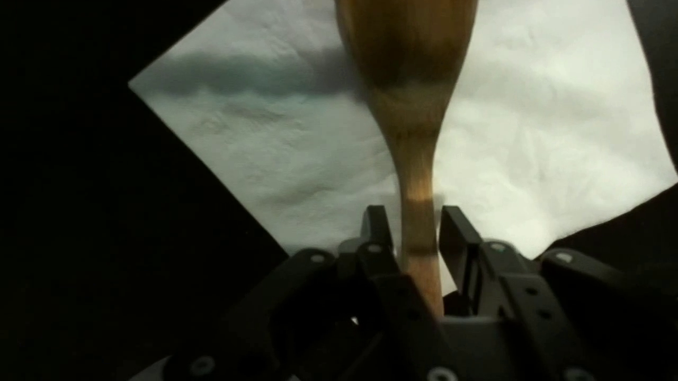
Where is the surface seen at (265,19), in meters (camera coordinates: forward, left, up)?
(0.135, 0.026, 0.060)

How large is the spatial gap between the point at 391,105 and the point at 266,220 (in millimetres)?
73

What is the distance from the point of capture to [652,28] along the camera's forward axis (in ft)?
0.481

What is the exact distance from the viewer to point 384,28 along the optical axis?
130 mm

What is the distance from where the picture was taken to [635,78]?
15.4 cm

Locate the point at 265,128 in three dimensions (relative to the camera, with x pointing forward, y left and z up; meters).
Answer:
(0.152, 0.030, 0.025)

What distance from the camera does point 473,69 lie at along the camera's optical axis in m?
0.148

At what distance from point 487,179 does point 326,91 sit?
79 mm

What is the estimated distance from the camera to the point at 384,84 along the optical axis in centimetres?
13.9

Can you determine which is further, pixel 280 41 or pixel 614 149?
pixel 614 149

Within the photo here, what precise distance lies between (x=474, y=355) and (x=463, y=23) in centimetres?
10.4

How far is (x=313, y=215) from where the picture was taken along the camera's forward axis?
170 mm

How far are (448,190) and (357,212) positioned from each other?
41 mm

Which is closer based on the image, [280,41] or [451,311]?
[280,41]

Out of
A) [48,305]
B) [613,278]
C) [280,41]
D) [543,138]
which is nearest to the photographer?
[613,278]

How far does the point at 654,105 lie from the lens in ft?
0.525

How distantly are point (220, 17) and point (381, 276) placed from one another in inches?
4.04

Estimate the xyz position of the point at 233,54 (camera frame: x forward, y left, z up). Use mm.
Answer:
(139, 39, 50)

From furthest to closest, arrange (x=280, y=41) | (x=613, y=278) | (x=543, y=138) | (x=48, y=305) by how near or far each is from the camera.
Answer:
(x=48, y=305) > (x=543, y=138) > (x=280, y=41) > (x=613, y=278)

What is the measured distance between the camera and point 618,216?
0.604ft

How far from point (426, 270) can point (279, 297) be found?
0.086 meters

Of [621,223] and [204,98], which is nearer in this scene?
[204,98]

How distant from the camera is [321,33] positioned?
0.138 meters
